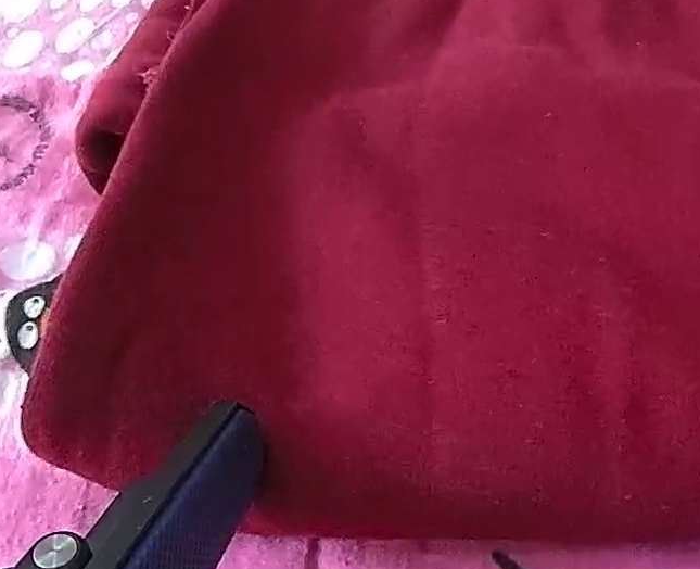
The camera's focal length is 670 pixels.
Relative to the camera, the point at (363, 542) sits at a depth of 11.9 cm.
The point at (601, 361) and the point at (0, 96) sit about 23.8 cm from each other.
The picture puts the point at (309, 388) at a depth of 12.5 cm.
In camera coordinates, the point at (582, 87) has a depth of 16.1 cm.
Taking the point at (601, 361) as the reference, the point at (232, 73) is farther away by 6.4 cm.
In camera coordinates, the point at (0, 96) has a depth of 23.4 cm.
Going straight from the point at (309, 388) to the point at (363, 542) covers 3.0 cm.
